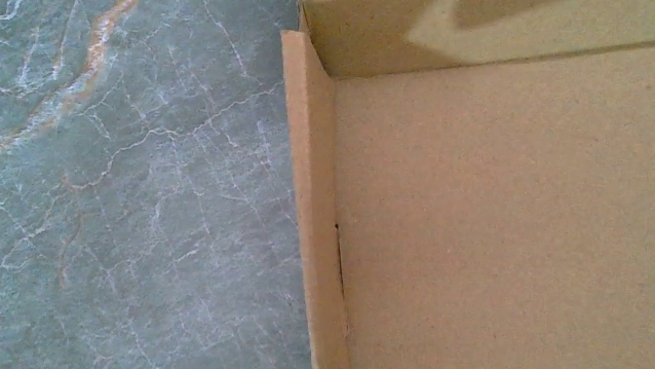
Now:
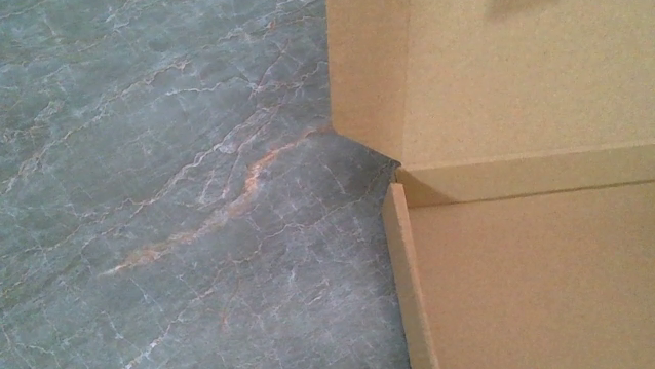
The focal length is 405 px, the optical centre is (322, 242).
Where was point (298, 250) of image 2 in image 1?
[166, 174]
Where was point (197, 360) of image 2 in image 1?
[30, 323]
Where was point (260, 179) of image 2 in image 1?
[111, 46]
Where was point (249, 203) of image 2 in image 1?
[95, 89]
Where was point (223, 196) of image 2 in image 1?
[54, 76]
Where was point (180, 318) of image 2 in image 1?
[4, 264]
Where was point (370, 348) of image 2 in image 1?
[262, 334]
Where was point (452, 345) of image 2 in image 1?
[389, 344]
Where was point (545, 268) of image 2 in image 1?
[582, 235]
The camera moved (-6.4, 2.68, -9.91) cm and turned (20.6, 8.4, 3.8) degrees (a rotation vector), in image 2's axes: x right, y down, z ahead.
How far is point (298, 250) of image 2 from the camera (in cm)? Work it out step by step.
Match in image 1: (166, 174)
Lens distortion: small
With the camera's turn undone = (166, 174) rotated by (-20.6, -8.4, -3.8) degrees = (91, 335)
Parallax in x = 91 - 298 = -207 px
Pixels from centre = 91 - 322 = -231 px
Depth = (focal length × move right - pixels from centre × move ahead) / parallax = (405 × (-6.4) - (-231) × (-9.91)) / (-207) = (-2592 - 2289.21) / (-207) = -4881.21 / (-207) = 23.6 cm
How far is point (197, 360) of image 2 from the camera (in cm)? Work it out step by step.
Match in image 1: (30, 323)
Lens distortion: small
With the camera's turn undone = (30, 323) rotated by (-20.6, -8.4, -3.8) degrees = (-126, 552)
Parallax in x = -126 - 197 = -323 px
Pixels from centre = -126 - 322 = -448 px
Depth = (focal length × move right - pixels from centre × move ahead) / parallax = (405 × (-6.4) - (-448) × (-9.91)) / (-323) = (-2592 - 4439.68) / (-323) = -7031.68 / (-323) = 21.8 cm
